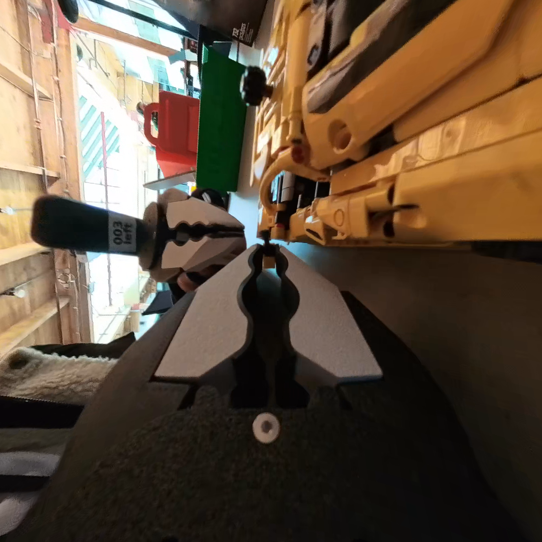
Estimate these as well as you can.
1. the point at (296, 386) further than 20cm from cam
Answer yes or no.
No
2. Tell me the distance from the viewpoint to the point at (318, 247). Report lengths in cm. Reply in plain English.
Close to 19.6cm.
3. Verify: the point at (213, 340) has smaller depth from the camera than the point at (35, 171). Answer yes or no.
Yes
